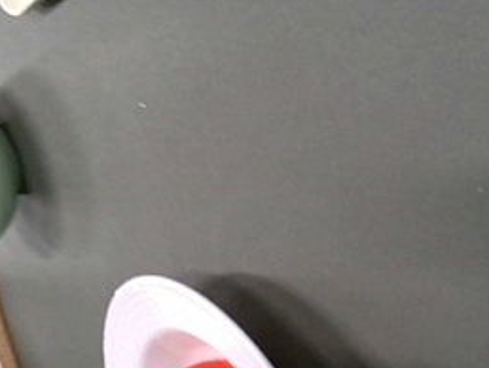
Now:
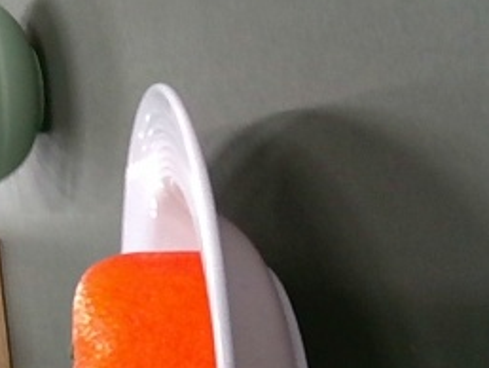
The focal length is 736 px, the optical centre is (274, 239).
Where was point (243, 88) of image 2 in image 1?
[185, 182]
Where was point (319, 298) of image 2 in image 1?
[262, 322]
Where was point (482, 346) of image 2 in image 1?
[361, 348]
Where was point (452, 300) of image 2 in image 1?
[340, 322]
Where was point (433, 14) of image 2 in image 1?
[298, 153]
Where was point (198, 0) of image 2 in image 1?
[140, 117]
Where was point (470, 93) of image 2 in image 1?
[328, 203]
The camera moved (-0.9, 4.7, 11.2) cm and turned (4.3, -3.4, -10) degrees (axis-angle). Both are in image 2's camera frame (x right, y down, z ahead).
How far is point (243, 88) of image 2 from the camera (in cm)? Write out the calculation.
Same point in image 1: (185, 182)
Lens distortion: small
With the camera's turn undone = (185, 182) rotated by (-4.3, 3.4, 10) degrees = (235, 227)
Disparity in y = 227 - 88 = 139 px
Pixels from centre = 227 - 239 = -12 px
Depth = (focal length * move down - pixels from centre * move ahead) / disparity = (736 * 4.7 - (-12) * 11.2) / 139 = (3459.2 - (-134.4)) / 139 = 3593.6 / 139 = 25.9 cm
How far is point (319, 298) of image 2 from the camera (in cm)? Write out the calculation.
Same point in image 1: (262, 322)
Lens distortion: small
With the camera's turn undone = (262, 322) rotated by (-4.3, 3.4, 10) degrees = (286, 379)
Disparity in y = 379 - 298 = 81 px
Pixels from centre = 379 - 239 = 140 px
Depth = (focal length * move down - pixels from centre * move ahead) / disparity = (736 * 4.7 - 140 * 11.2) / 81 = (3459.2 - 1568) / 81 = 1891.2 / 81 = 23.3 cm
